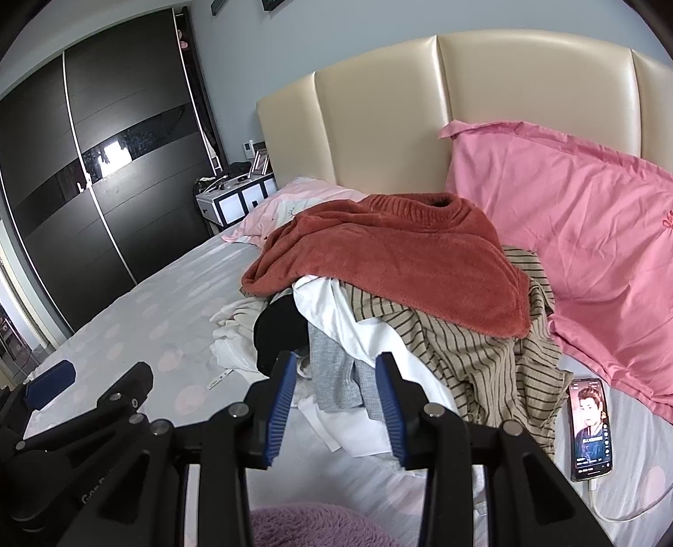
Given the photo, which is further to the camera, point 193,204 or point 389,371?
point 193,204

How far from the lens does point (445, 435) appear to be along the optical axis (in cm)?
6.3

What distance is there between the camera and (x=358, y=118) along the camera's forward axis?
70.4 centimetres

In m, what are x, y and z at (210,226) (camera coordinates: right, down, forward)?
(-0.849, -0.328, 1.669)

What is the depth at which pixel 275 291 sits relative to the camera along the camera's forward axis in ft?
1.37

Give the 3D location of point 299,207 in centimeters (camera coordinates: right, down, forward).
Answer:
(-12.1, -21.4, 86.0)

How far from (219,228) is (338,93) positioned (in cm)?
93.0

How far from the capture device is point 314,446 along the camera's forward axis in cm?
30.5

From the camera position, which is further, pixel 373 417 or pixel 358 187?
pixel 358 187

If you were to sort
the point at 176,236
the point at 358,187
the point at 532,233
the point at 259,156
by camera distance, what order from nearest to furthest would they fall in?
the point at 532,233 < the point at 358,187 < the point at 259,156 < the point at 176,236

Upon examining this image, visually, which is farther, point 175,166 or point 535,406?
point 175,166

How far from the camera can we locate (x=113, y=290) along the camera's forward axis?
146.1 cm

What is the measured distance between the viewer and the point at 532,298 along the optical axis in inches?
11.96

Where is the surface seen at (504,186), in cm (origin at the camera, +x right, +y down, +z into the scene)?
(29.6, -15.7, 39.3)

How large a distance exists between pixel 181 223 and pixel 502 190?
1954 millimetres

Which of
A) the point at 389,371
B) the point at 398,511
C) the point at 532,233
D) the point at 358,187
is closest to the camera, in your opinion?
the point at 389,371

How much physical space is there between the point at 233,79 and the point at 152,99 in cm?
67.4

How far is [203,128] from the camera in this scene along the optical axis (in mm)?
1617

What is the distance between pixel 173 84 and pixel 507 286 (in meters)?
2.20

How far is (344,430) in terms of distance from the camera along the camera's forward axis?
28.7 centimetres

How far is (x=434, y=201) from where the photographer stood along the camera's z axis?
35.4 cm

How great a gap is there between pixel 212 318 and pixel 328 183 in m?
0.62

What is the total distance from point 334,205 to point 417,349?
289 millimetres
